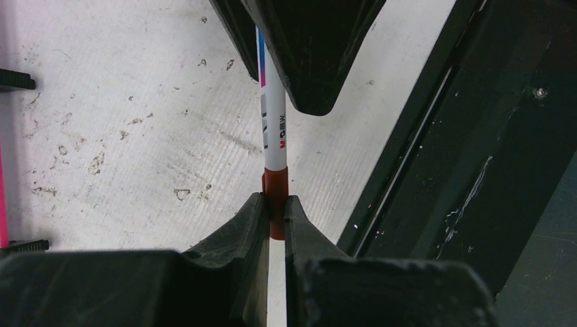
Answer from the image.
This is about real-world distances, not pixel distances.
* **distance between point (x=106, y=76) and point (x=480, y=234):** 0.366m
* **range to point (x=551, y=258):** 0.275m
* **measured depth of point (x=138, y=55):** 0.256m
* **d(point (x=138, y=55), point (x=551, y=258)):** 0.423m
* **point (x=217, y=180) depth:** 0.264m
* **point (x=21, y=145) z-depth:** 0.257m
